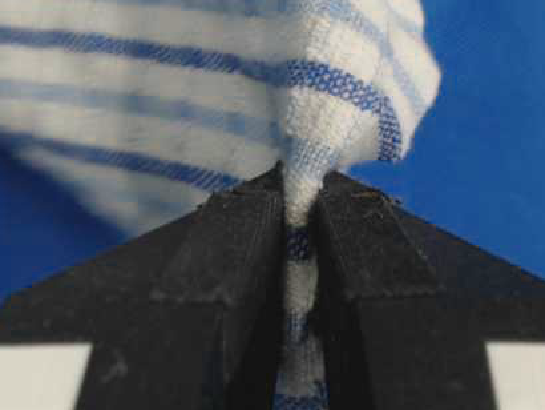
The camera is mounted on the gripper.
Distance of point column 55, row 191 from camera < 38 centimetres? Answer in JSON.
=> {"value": true}
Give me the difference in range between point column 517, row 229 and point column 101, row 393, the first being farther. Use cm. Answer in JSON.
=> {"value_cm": 16}
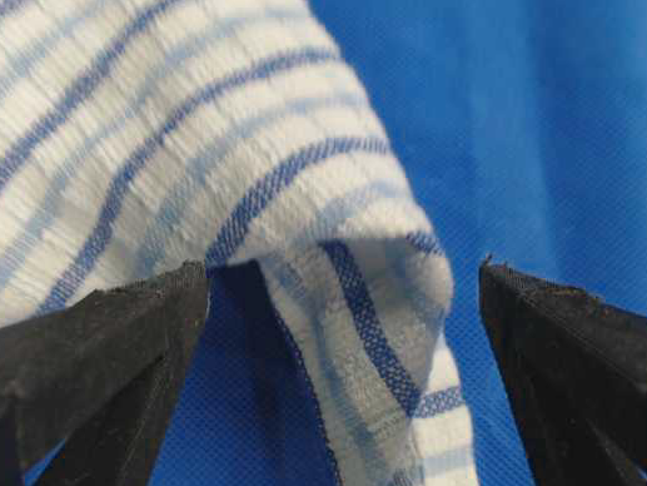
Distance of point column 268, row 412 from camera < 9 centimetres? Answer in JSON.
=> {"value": false}
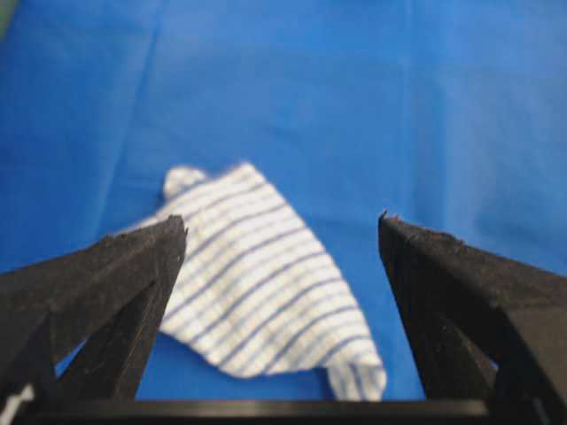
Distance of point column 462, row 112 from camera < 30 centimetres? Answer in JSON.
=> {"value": false}
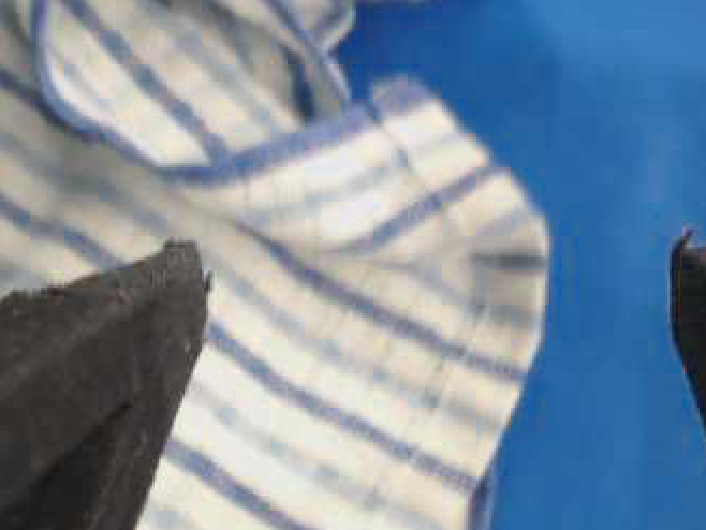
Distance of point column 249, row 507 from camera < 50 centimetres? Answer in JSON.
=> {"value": true}
